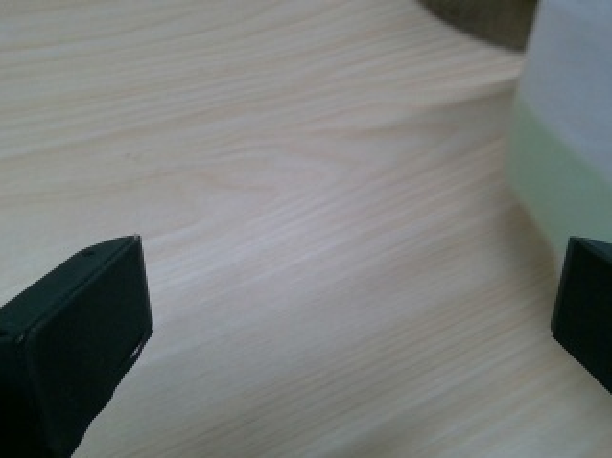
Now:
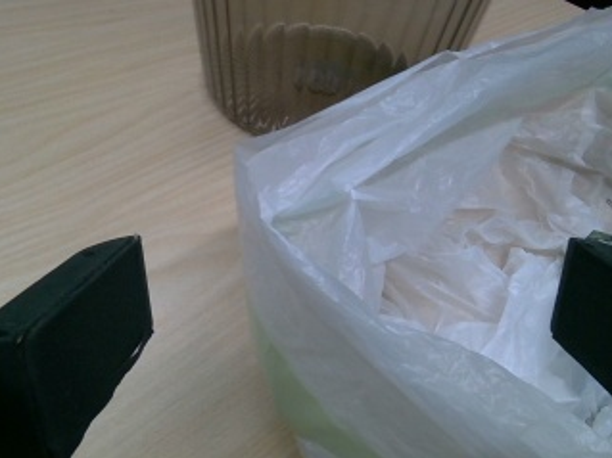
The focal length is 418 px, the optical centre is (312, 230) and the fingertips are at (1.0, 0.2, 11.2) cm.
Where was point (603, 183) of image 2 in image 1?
out of view
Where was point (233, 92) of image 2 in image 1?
out of view
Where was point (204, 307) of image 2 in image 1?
[417, 171]
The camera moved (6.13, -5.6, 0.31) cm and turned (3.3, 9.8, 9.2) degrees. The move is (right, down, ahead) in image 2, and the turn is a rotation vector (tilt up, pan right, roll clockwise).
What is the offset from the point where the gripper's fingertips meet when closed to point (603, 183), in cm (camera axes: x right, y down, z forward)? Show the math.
Same point in image 1: out of view, so can't triangulate
Estimated depth ≈ 24.6 cm
Right of the camera ≈ 17.3 cm
Down from the camera ≈ -2.8 cm
Offset = (right, down, depth) - fingertips = (17.3, -2.8, 24.6) - (1.0, 0.2, 11.2) = (16.3, -3.0, 13.4) cm
If I closed now, would that point be between the fingertips? no
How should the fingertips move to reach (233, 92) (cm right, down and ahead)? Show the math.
Same point in image 1: out of view, so can't triangulate
Estimated depth ≈ 25.2 cm
Right of the camera = (x - centre x) * depth / focal length = (233 - 312) * 25.2 / 418 = -4.8 cm
Down from the camera = (y - centre y) * depth / focal length = (92 - 230) * 25.2 / 418 = -8.3 cm
Offset = (right, down, depth) - fingertips = (-4.8, -8.3, 25.2) - (1.0, 0.2, 11.2) = (-5.8, -8.5, 14.0) cm
If I closed now, would that point be between the fingertips? no
